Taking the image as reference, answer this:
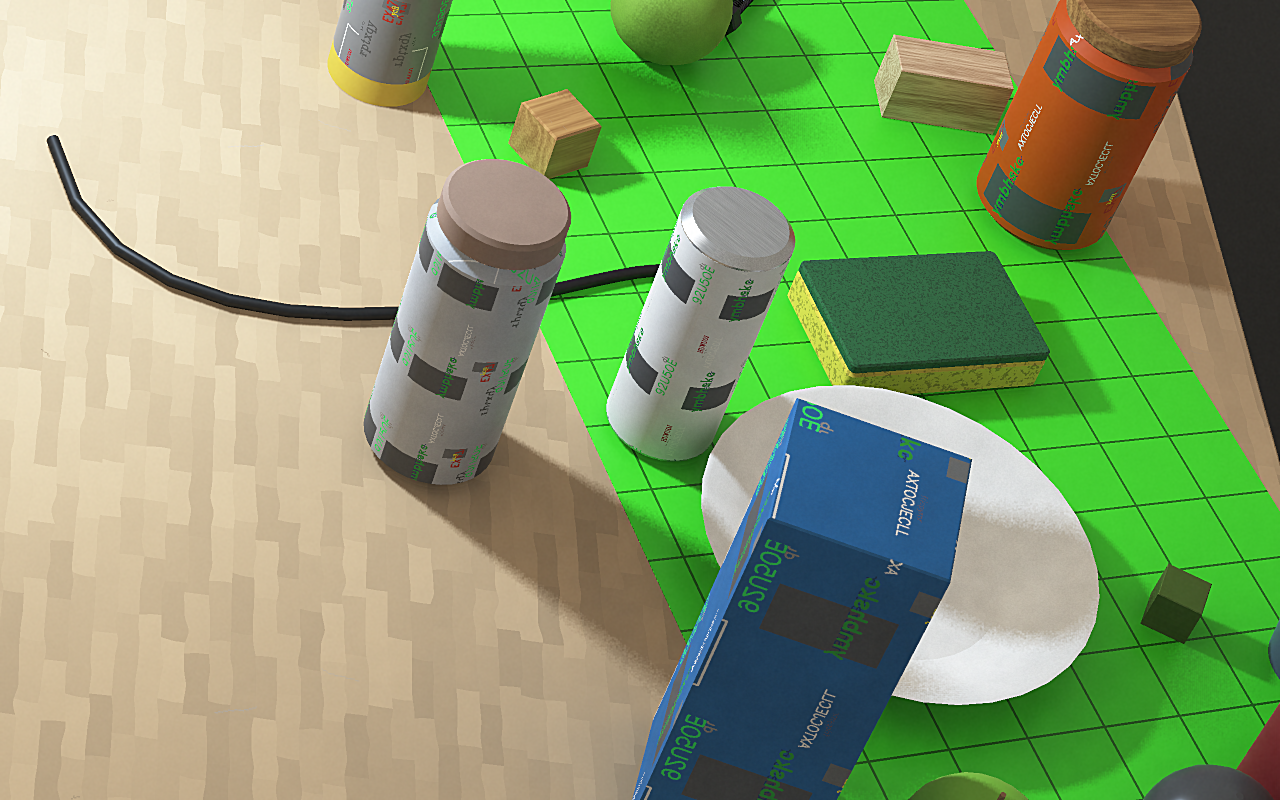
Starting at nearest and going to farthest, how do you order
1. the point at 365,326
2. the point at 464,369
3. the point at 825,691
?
the point at 825,691, the point at 464,369, the point at 365,326

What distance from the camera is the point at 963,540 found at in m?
1.551

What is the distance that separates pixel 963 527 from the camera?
1.557 metres

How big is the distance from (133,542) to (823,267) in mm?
394

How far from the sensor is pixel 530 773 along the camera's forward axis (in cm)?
138.8

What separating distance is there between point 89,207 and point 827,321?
357mm

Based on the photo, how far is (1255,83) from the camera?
10.774 ft

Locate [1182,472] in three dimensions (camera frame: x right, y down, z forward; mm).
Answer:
(268, 36, 1633)

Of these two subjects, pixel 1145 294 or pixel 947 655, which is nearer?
pixel 947 655

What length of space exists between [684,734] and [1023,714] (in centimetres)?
22.7

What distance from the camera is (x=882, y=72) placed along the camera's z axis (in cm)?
177.0

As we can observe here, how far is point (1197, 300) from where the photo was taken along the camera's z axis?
5.677 feet

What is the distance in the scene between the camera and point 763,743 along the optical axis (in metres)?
1.319

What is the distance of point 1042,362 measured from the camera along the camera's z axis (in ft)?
5.359

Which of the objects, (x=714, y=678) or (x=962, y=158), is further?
(x=962, y=158)

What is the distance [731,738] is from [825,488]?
0.413 ft

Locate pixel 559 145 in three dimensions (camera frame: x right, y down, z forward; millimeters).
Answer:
(-40, -126, 1636)
